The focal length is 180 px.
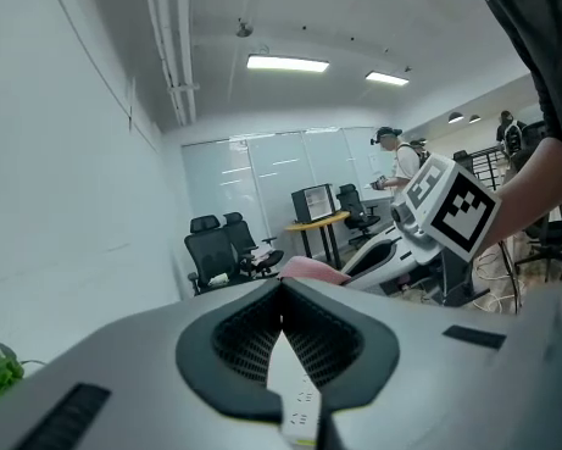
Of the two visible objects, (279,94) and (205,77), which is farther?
(279,94)

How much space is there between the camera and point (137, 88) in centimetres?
129.2

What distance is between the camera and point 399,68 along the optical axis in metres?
2.96

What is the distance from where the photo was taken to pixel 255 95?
112.30 inches

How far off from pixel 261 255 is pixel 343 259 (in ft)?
4.43

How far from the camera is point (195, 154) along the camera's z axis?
2.60m

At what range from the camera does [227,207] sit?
2.84m

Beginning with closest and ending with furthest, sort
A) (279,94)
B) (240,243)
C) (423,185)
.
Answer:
(423,185)
(240,243)
(279,94)

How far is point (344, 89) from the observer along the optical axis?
11.686 ft

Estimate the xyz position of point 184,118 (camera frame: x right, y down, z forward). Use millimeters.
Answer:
(-1501, -1594, 2319)

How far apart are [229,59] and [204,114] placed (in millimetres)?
998

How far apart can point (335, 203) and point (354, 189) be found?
80.7cm

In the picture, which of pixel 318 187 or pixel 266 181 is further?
pixel 266 181

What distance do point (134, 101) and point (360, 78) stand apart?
484.7 cm

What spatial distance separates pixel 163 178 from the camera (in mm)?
2255

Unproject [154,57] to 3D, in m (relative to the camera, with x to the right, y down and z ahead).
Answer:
(-1.715, -2.147, 1.510)

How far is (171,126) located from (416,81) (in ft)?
20.28

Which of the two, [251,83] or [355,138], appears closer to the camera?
[251,83]

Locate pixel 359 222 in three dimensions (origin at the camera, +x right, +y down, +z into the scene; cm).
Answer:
(140.2, -1.8, 318.7)

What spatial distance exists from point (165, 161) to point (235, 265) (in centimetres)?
190.2

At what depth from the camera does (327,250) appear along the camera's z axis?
313.2 cm

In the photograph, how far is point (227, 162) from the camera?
279.7 cm

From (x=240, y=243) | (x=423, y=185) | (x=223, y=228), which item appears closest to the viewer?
(x=423, y=185)
